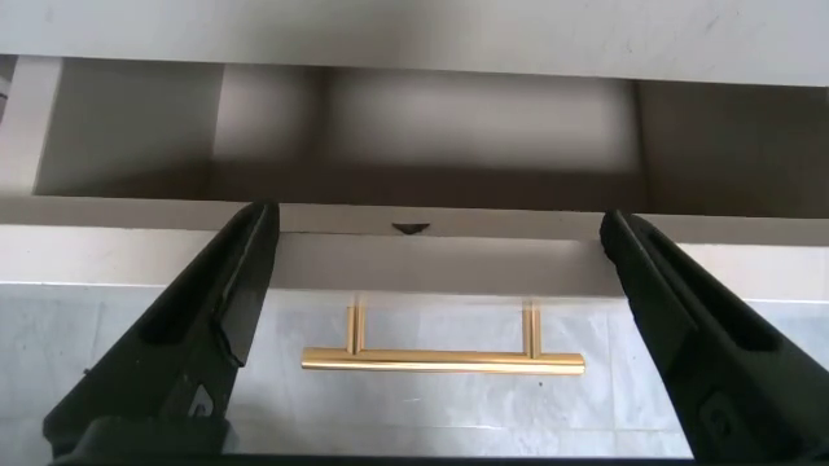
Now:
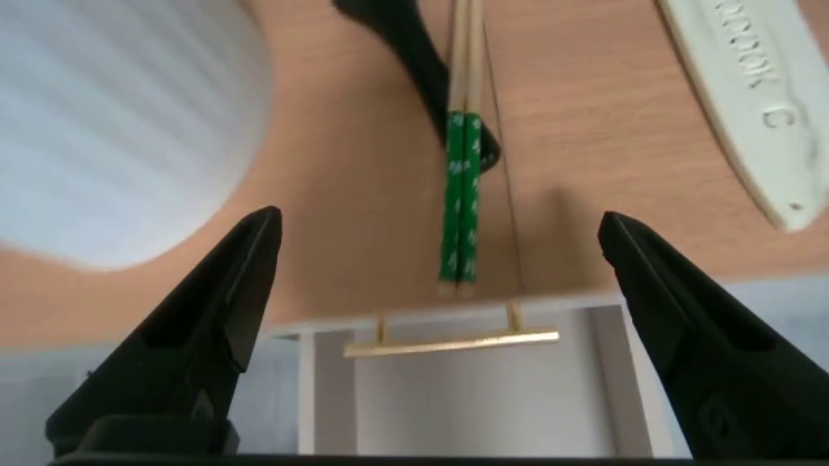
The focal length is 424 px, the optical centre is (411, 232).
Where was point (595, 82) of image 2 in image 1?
out of view
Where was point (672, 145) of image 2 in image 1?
out of view
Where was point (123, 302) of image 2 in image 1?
out of view
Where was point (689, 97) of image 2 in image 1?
out of view
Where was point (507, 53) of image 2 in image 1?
out of view
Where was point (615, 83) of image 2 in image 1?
out of view
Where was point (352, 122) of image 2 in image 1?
out of view
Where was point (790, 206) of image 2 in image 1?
out of view
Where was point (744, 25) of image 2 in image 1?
out of view
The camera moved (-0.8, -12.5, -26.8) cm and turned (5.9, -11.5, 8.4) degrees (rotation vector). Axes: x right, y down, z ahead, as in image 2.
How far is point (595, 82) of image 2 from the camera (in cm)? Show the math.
Match in image 1: out of view, so can't triangulate
Estimated depth ≈ 18.1 cm
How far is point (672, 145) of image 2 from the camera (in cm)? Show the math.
Match in image 1: out of view, so can't triangulate
Estimated depth ≈ 16.9 cm
